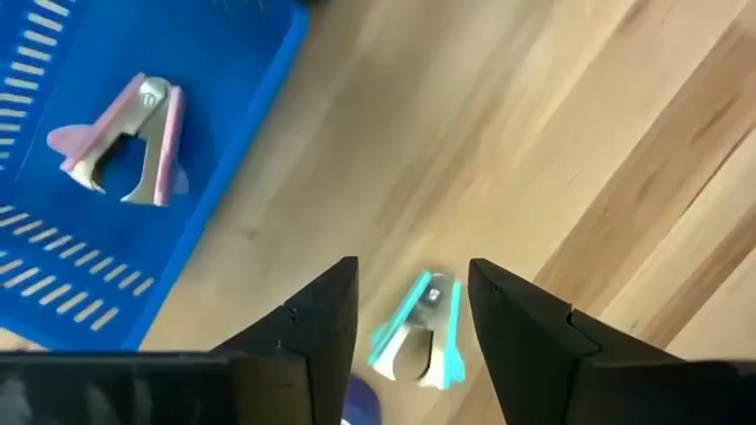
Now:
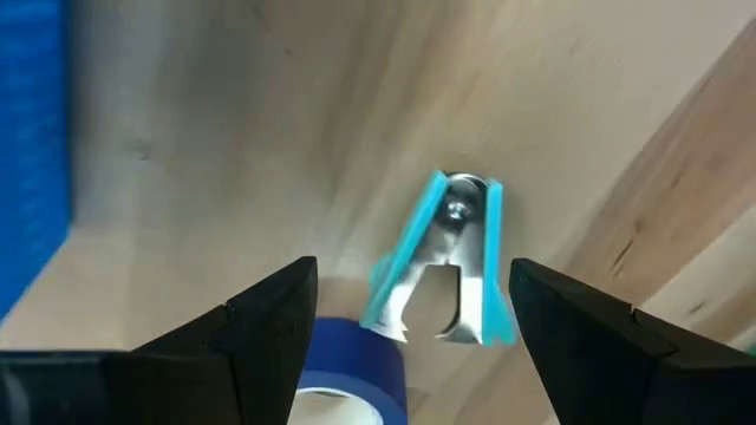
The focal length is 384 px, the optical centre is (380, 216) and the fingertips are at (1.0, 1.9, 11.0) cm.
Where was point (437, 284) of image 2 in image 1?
[416, 345]
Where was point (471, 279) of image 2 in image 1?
[438, 344]
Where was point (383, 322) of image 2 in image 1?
[380, 363]
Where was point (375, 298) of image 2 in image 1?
[376, 349]
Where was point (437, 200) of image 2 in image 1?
[424, 286]
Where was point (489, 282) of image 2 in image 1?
[449, 347]
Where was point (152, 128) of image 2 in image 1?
[261, 220]
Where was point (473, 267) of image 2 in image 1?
[440, 334]
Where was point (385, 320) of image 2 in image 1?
[382, 361]
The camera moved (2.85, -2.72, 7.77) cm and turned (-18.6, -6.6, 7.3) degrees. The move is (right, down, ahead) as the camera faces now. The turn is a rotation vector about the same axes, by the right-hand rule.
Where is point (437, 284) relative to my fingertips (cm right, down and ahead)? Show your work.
In image 1: (416, 345)
Lens distortion: small
Corrected for the turn = (416, 345) rotated by (18.6, 6.6, -7.3) degrees = (466, 209)
Parallax in y = 209 - 284 = -75 px
Pixels from centre = 209 - 216 = -7 px
Depth = (focal length × move down - pixels from centre × move ahead) / parallax = (384 × (-2.72) - (-7) × 7.77) / (-75) = (-1044.48 - (-54.39)) / (-75) = -990.09 / (-75) = 13.2 cm
Right of the camera = (x - centre x) × depth / focal length = (437 - 380) × 13.2 / 384 = 2.0 cm
Down from the camera = (y - centre y) × depth / focal length = (284 - 216) × 13.2 / 384 = 2.3 cm
Offset = (right, down, depth) - fingertips = (2.0, 2.3, 13.2) - (1.0, 1.9, 11.0) = (1.0, 0.4, 2.2) cm
Between the fingers? no
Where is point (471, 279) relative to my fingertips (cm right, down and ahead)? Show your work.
In image 1: (438, 344)
Lens distortion: small
Corrected for the turn = (438, 344) rotated by (18.6, 6.6, -7.3) degrees = (488, 206)
Parallax in y = 206 - 279 = -73 px
Pixels from centre = 206 - 216 = -10 px
Depth = (focal length × move down - pixels from centre × move ahead) / parallax = (384 × (-2.72) - (-10) × 7.77) / (-73) = (-1044.48 - (-77.7)) / (-73) = -966.78 / (-73) = 13.2 cm
Right of the camera = (x - centre x) × depth / focal length = (471 - 380) × 13.2 / 384 = 3.1 cm
Down from the camera = (y - centre y) × depth / focal length = (279 - 216) × 13.2 / 384 = 2.2 cm
Offset = (right, down, depth) - fingertips = (3.1, 2.2, 13.2) - (1.0, 1.9, 11.0) = (2.1, 0.3, 2.2) cm
Between the fingers? no
